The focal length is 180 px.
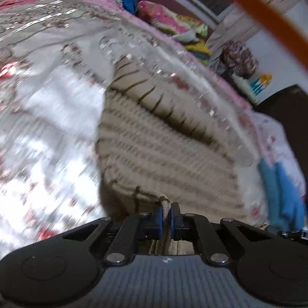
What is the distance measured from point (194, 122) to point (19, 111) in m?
0.325

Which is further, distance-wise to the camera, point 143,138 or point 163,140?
point 163,140

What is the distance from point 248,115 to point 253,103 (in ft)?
2.011

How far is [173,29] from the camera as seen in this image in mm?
1402

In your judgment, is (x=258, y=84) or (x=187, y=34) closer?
(x=187, y=34)

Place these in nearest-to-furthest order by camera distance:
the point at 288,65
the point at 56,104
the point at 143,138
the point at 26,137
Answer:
the point at 26,137
the point at 56,104
the point at 143,138
the point at 288,65

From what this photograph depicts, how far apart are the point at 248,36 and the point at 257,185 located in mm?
2273

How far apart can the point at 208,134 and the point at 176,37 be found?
1488 mm

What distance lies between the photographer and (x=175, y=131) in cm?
35.5

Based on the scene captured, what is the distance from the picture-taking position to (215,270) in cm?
4.9

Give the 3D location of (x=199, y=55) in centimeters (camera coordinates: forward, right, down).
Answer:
(167.1, 47.1, -108.0)

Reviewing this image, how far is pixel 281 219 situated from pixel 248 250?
0.579 m

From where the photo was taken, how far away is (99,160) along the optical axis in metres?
0.222

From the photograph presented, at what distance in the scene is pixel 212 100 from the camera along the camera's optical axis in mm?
732

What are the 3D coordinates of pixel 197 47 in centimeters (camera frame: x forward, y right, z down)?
(161.5, 43.9, -114.9)

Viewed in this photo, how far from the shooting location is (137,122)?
290 millimetres

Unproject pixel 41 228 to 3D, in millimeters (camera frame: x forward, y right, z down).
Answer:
(139, -114, 71)

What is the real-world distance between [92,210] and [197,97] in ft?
1.839

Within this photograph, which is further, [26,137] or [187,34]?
[187,34]

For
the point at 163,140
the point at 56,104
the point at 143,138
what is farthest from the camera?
the point at 163,140

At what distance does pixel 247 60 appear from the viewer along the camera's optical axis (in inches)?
65.19

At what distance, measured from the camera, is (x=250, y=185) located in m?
0.502

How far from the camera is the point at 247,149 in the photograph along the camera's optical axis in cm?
71.9
